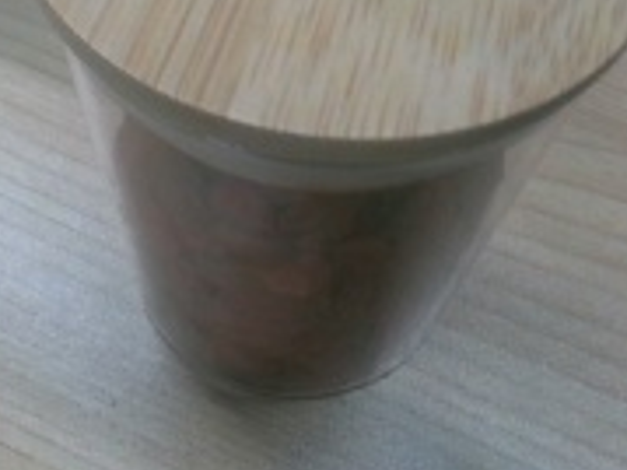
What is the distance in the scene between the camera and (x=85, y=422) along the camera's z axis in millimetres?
129

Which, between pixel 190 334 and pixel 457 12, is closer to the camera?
pixel 457 12

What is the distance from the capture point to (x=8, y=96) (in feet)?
0.522

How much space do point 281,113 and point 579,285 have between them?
0.346 feet

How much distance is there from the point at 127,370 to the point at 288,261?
64 mm

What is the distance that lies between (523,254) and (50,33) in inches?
4.44

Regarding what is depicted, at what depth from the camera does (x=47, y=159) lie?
0.153 metres

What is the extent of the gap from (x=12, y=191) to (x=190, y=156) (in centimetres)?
9.5

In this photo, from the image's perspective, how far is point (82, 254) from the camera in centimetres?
14.4

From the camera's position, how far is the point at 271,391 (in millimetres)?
129

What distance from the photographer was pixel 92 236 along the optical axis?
0.146 m

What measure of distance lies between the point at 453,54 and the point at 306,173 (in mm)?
16

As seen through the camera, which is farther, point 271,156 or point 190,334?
point 190,334

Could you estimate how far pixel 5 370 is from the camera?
132 millimetres

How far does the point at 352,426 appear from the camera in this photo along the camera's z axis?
133 mm

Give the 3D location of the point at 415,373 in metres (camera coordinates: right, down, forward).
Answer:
(0.018, 0.025, 0.139)

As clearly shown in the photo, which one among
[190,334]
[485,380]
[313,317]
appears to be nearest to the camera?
[313,317]

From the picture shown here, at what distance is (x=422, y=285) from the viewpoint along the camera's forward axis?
0.100 metres

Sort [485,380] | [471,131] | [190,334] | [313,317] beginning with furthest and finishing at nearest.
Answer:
[485,380], [190,334], [313,317], [471,131]

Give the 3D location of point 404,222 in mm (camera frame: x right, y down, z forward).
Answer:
(9, -1, 77)

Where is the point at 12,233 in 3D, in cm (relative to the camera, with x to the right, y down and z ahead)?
(-5.9, 0.0, 14.5)

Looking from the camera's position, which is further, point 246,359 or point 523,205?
point 523,205

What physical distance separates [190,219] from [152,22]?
0.023m
